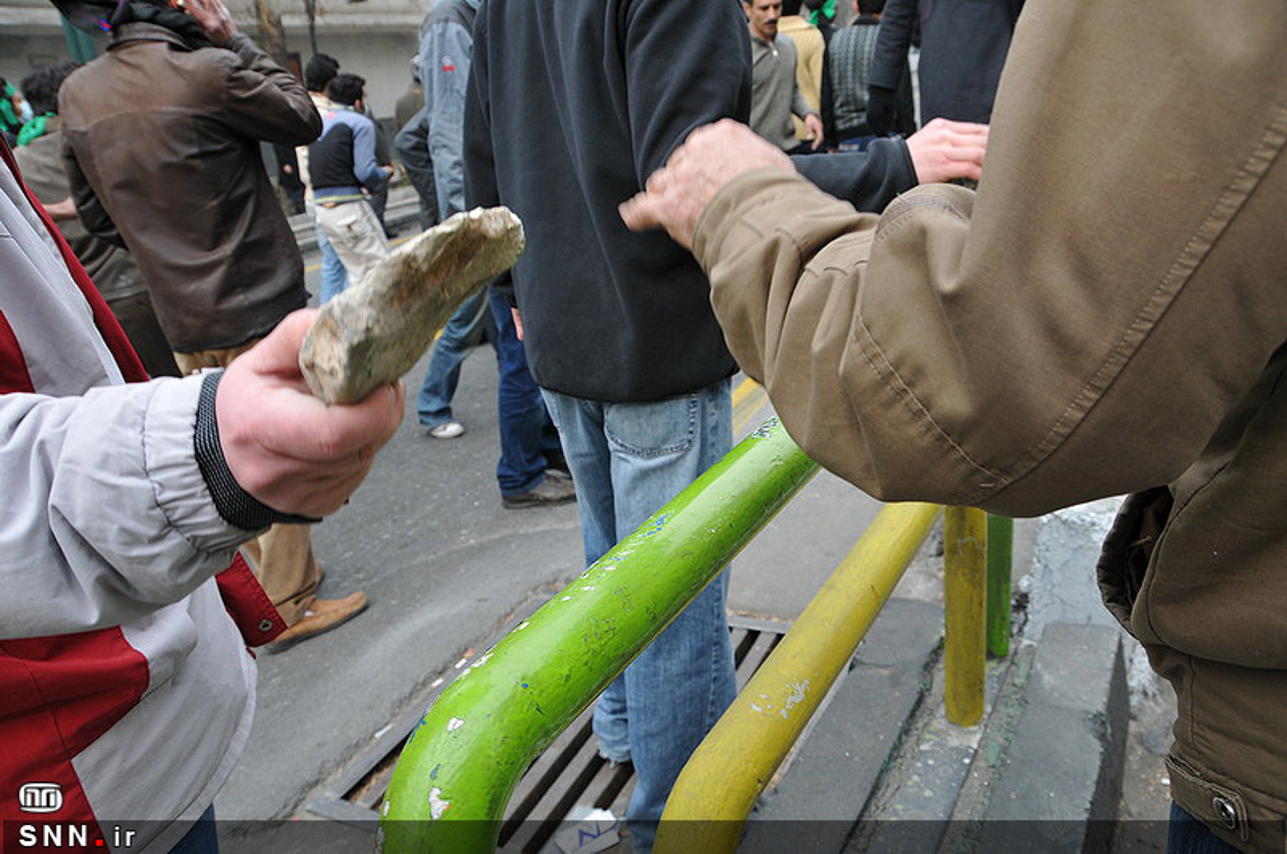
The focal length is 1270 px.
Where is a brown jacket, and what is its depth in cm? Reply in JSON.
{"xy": [190, 177], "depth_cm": 253.2}
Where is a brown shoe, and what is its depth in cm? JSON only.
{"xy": [319, 619], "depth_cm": 271.1}
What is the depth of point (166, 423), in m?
1.050
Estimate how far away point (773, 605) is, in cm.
266.0
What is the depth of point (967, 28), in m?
2.754
